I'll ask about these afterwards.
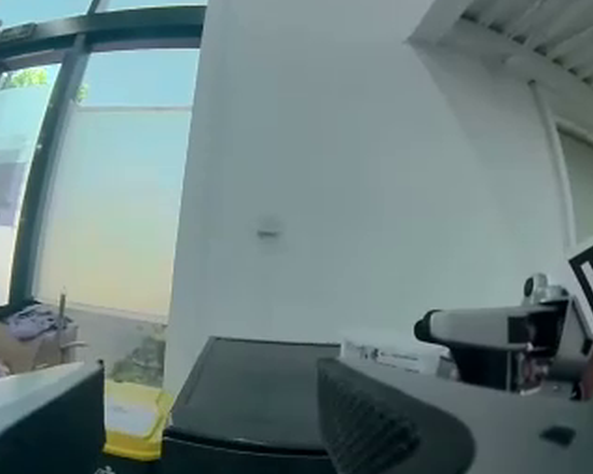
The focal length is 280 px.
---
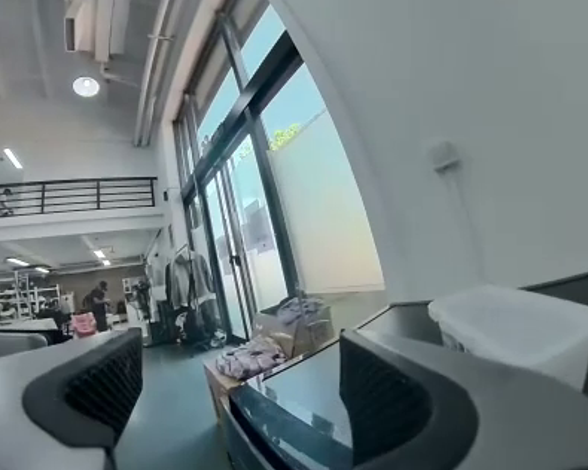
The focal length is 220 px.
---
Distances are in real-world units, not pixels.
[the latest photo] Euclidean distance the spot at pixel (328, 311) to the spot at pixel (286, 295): 74 cm.
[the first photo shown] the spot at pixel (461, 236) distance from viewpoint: 137 cm.
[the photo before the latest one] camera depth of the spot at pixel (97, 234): 126 cm.
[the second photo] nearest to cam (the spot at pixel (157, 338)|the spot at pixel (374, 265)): The spot at pixel (374, 265).
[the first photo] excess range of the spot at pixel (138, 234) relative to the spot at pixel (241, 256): 19 cm.
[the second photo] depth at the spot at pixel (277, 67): 158 cm.
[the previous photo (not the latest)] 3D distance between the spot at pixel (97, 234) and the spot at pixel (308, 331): 119 cm.
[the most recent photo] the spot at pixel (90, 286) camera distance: 444 cm.
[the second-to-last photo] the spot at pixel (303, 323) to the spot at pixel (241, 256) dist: 37 cm.
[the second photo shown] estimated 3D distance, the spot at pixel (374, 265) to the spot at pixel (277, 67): 165 cm.
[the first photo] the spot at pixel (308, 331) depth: 115 cm.
